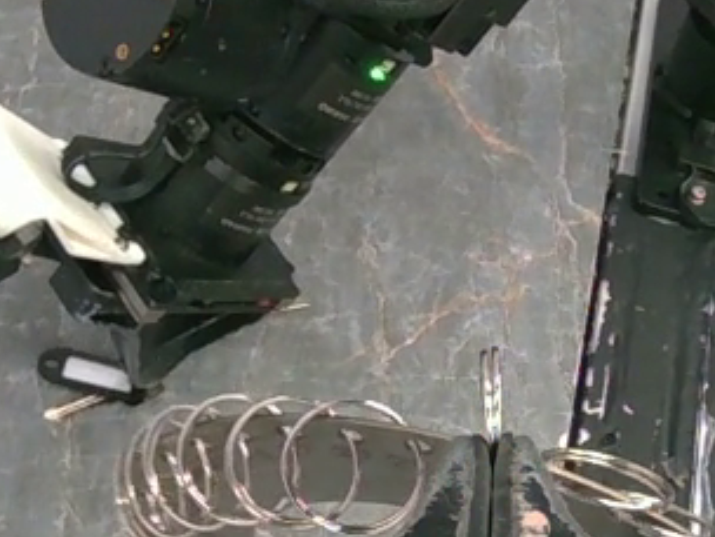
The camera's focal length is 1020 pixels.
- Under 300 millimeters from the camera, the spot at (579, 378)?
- no
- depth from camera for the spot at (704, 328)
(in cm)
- around 52.1 centimeters
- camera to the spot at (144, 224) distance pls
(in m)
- around 0.380 meters
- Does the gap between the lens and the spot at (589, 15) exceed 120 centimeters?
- no
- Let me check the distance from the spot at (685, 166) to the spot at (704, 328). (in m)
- around 0.102 meters
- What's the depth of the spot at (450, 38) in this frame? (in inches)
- around 13.4 inches
